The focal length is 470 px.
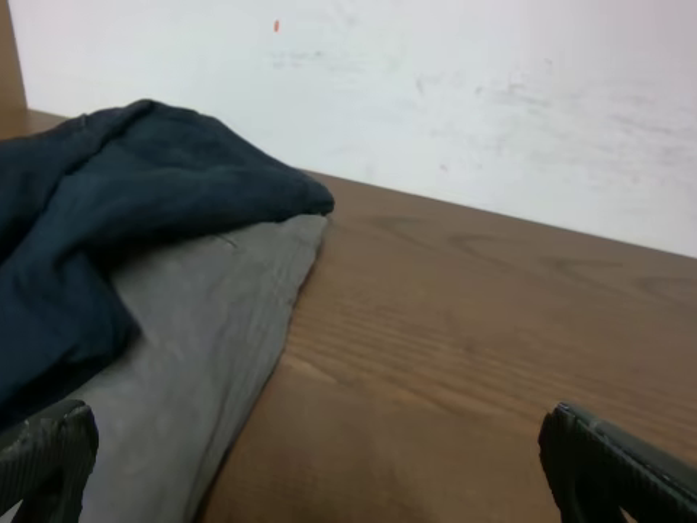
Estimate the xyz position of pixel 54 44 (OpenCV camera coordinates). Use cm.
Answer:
(-38.4, -28.3, 59.0)

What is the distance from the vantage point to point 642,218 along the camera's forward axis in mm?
592

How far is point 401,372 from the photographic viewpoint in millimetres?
344

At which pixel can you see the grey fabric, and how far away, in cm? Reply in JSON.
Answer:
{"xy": [204, 349], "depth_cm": 26.8}

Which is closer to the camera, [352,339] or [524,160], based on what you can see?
[352,339]

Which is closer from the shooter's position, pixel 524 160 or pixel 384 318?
pixel 384 318

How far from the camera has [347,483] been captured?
10.37 inches

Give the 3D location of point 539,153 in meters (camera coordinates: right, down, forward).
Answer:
(0.225, -0.128, 0.570)

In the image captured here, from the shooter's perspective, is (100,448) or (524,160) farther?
(524,160)

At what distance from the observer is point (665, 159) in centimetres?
55.2

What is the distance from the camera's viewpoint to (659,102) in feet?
1.72

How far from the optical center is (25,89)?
0.63 m

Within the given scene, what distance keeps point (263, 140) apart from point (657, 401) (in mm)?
499

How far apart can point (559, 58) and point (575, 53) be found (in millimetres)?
16

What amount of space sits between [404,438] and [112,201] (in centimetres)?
22.3

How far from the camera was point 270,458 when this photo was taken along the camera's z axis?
0.27m

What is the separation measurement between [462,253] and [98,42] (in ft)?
1.71

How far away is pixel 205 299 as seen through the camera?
0.963ft
